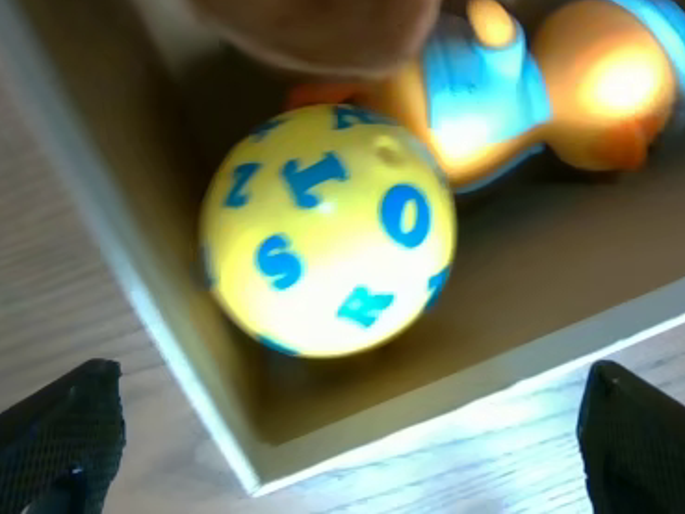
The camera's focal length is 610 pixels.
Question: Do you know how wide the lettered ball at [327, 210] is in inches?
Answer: 2.4 inches

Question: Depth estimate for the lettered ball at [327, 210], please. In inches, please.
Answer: 5.4 inches

